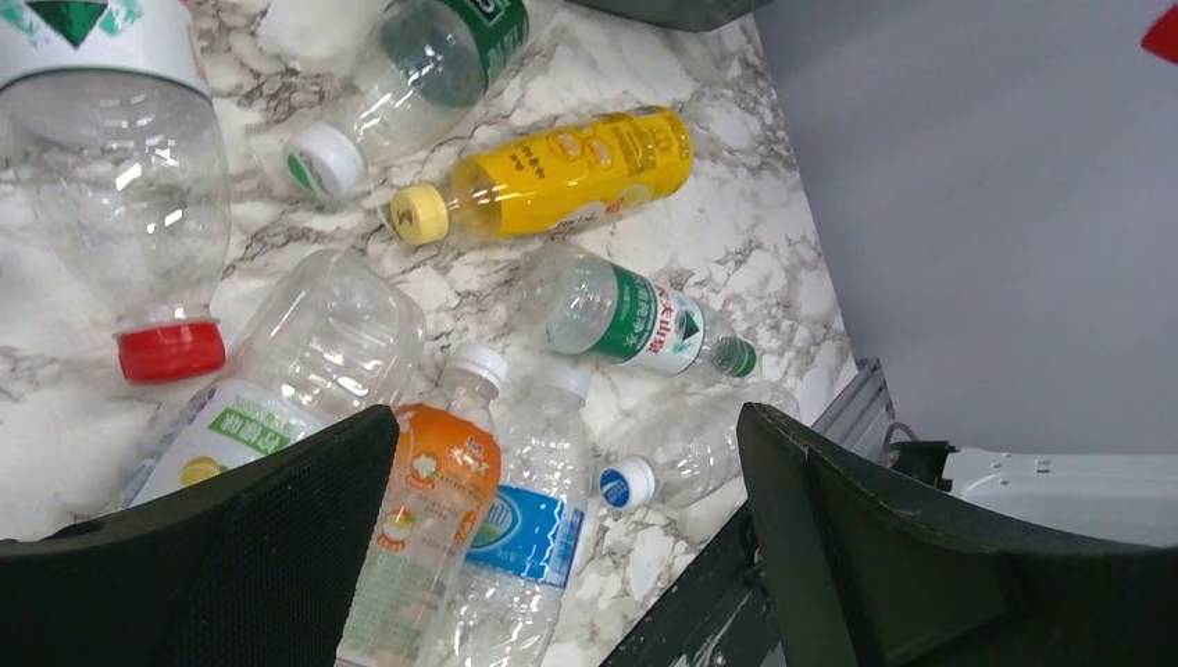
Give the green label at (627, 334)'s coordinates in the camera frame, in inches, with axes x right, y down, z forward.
[0.8, -0.2, 14.6]
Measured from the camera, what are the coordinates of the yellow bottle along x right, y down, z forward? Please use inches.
[-0.4, -3.9, 14.1]
